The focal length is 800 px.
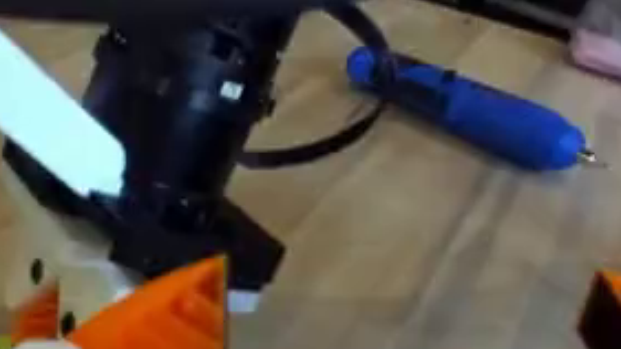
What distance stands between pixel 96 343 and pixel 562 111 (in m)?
0.707

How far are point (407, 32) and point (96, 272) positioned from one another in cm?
69.1

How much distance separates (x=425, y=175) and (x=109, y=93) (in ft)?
1.287

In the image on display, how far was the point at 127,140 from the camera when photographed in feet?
0.849

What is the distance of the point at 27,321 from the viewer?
0.290 meters

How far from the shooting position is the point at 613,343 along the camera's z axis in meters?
0.167

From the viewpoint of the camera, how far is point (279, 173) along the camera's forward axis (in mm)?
590

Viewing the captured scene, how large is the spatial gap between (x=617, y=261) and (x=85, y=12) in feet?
1.597

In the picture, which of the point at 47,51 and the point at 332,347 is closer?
the point at 332,347

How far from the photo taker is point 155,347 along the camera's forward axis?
13.6 centimetres

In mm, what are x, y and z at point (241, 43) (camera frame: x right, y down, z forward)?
(-22, -41, 257)

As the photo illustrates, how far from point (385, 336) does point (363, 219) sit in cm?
11.9

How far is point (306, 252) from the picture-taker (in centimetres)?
50.8

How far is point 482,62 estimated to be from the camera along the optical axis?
0.857m

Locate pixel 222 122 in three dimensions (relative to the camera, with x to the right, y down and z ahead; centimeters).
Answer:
(-2.9, -1.7, 26.4)

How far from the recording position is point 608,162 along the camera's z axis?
2.312 feet

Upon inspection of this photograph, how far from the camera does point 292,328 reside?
1.454 feet

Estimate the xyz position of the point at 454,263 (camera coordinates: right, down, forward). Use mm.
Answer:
(91, 58, 529)

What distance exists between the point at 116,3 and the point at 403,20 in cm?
79.5
